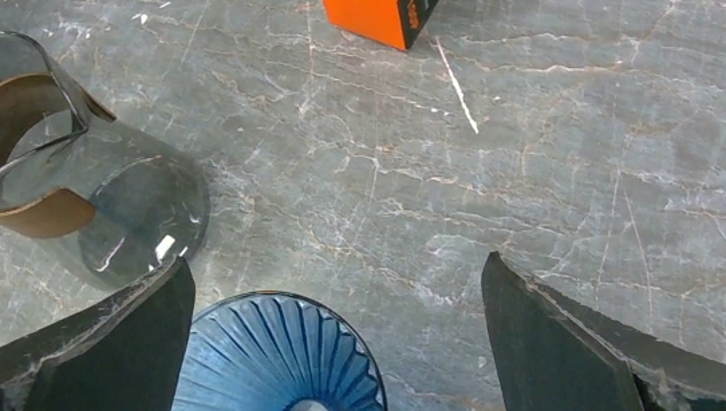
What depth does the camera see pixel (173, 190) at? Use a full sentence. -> Pixel (173, 190) appears at a camera distance of 13.2 in.
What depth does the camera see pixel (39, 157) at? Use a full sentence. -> Pixel (39, 157) appears at a camera distance of 8.4 in.
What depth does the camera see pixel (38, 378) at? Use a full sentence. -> Pixel (38, 378) appears at a camera distance of 2.9 in.
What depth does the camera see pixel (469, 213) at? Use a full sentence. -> Pixel (469, 213) appears at a camera distance of 12.0 in.
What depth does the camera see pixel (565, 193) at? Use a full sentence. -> Pixel (565, 193) appears at a camera distance of 11.8 in.
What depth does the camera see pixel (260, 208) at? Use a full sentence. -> Pixel (260, 208) appears at a camera distance of 12.8 in.
